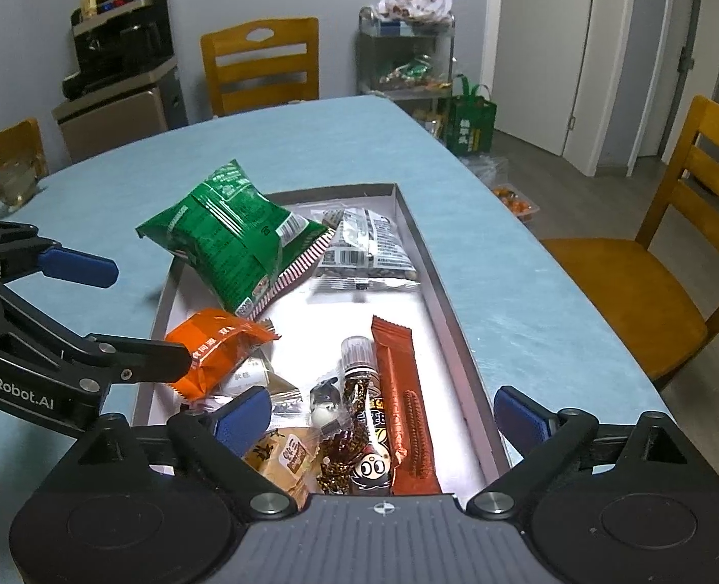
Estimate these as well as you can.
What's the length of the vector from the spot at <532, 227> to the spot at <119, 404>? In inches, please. Roughly 70.4 inches.
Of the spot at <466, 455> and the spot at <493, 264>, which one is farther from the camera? The spot at <493, 264>.
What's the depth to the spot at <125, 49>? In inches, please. Roughly 37.8 inches.
